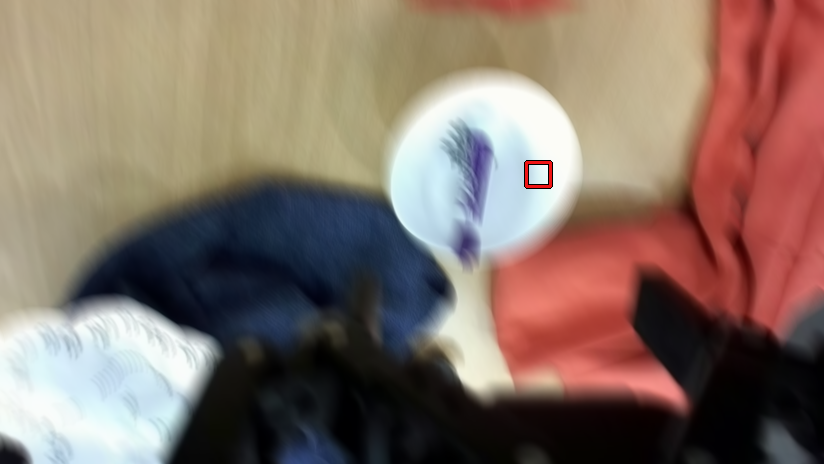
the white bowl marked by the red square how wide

Approximately 14.5 centimeters.

